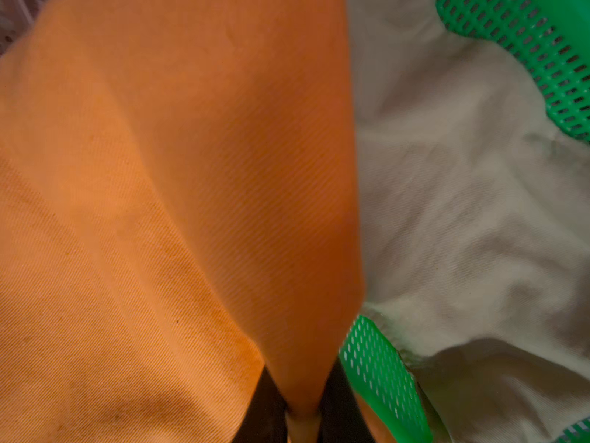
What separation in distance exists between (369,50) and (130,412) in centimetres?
26.7

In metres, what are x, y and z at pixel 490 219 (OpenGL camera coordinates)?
(0.154, 0.002, -0.190)

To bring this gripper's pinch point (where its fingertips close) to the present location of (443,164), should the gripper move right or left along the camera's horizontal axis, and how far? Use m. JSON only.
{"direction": "right", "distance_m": 0.116}

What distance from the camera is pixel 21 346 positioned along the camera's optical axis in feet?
0.394

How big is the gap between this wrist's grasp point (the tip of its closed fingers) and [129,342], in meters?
0.090

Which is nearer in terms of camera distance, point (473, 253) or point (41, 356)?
point (41, 356)

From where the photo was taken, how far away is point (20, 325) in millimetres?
121

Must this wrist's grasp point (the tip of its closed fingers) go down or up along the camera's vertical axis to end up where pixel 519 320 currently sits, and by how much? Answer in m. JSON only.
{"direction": "down", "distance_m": 0.025}

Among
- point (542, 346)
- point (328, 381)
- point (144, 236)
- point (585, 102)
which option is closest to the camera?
point (328, 381)

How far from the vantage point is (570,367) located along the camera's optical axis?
0.595ft

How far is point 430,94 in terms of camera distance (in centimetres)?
18.9

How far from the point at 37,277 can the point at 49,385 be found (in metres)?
0.048

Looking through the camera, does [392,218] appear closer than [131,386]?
No

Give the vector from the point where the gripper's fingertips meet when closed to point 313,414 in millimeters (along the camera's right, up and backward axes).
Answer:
(2, -1, 25)

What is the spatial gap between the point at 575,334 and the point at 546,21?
0.204 m

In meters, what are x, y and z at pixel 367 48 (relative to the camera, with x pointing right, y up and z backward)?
(0.059, 0.131, -0.198)

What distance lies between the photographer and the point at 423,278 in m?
0.202

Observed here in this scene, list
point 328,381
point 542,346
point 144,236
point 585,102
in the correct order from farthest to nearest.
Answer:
point 542,346, point 585,102, point 144,236, point 328,381

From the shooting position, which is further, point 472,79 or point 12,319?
point 472,79

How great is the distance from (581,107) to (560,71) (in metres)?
0.028

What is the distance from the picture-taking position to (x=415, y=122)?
0.193 metres

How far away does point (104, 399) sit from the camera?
0.122 meters

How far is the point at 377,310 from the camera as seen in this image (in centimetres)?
22.5

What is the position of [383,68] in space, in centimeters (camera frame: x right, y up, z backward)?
(7.2, 11.5, -19.8)

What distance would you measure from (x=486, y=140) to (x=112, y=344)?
0.270 metres

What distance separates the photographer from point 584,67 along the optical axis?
0.490ft

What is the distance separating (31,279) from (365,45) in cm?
25.5
